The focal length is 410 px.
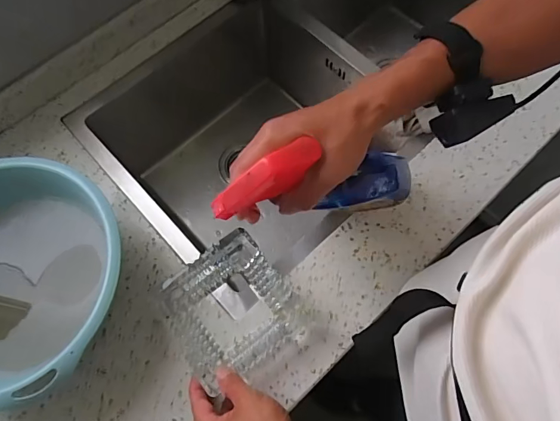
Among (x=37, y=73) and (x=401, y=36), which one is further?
(x=401, y=36)

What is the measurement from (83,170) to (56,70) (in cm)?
16.4

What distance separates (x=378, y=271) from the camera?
54.3cm

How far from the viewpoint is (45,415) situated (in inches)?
19.34

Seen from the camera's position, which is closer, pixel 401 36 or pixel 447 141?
pixel 447 141

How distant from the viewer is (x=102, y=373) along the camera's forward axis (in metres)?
0.51

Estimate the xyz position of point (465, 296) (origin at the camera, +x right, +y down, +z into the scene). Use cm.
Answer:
(14.8, 6.9, 32.2)

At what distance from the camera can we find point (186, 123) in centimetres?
95.6

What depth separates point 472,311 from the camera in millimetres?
312

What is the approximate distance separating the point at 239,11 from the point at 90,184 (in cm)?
44.8

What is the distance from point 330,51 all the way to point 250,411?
22.73 inches

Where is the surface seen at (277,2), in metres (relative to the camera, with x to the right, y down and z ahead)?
(-0.004, -0.374, 0.736)

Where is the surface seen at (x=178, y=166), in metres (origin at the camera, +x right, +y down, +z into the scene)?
(-0.211, -0.090, 0.848)

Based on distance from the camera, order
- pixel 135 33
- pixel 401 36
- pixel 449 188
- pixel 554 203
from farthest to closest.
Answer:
pixel 401 36 → pixel 135 33 → pixel 449 188 → pixel 554 203

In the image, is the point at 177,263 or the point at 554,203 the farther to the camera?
the point at 177,263

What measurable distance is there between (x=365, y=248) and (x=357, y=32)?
58.8 centimetres

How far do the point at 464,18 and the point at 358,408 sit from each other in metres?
1.12

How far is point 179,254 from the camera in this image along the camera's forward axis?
1.840ft

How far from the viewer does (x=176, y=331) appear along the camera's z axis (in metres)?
0.49

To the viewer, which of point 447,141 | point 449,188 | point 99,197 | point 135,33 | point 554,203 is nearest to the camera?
point 554,203

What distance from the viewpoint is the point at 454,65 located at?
0.34m

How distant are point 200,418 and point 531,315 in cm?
32.3

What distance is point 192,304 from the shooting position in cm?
53.2
